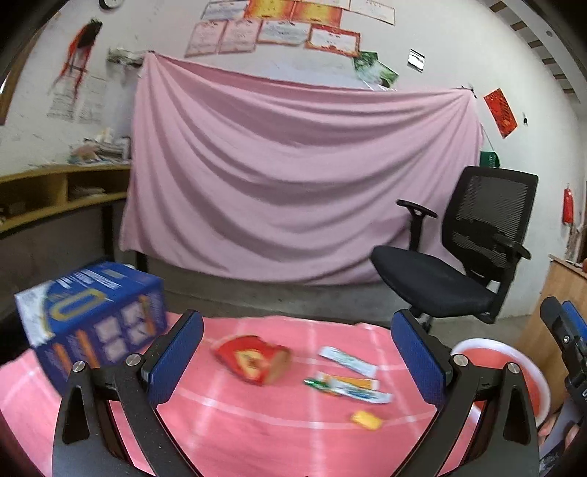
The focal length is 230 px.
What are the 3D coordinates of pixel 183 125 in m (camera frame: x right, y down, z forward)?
(-0.511, -0.563, 0.838)

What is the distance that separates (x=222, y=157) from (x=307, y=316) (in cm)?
91.7

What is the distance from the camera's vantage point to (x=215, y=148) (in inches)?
34.79

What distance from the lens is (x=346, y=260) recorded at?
3.373 ft

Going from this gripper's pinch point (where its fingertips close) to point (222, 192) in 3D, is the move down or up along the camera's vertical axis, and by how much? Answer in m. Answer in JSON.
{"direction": "up", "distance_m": 0.277}

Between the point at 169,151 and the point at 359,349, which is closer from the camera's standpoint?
the point at 359,349

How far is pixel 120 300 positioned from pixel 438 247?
49.85 inches

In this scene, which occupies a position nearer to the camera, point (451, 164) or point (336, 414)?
point (336, 414)

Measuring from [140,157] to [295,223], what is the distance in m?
0.817

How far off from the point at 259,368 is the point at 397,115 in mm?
1151

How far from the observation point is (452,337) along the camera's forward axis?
42.93 inches

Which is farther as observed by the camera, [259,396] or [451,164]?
[451,164]

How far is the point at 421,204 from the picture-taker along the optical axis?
0.967 meters

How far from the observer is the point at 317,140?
3.043 feet

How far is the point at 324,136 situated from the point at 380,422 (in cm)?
101.4

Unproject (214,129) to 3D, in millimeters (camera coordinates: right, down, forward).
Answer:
(-359, -530, 868)

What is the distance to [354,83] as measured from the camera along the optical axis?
872 mm

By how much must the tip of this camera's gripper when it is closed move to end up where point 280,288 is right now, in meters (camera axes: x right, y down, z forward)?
(-0.077, 0.181, 1.043)

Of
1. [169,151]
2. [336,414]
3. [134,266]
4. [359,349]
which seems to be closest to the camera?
[336,414]

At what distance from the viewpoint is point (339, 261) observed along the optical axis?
40.61 inches

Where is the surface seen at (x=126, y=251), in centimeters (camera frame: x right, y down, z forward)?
(-102.4, 2.5, 108.8)

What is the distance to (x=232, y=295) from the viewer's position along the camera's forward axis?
117.8 cm

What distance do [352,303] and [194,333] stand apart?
118.6 centimetres

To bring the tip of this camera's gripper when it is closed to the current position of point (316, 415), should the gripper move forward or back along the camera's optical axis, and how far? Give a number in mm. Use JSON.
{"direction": "forward", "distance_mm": 53}

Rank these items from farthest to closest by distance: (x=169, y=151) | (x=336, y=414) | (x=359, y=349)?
(x=169, y=151)
(x=359, y=349)
(x=336, y=414)

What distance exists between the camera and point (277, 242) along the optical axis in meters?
1.003

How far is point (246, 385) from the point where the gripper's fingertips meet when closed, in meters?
0.147
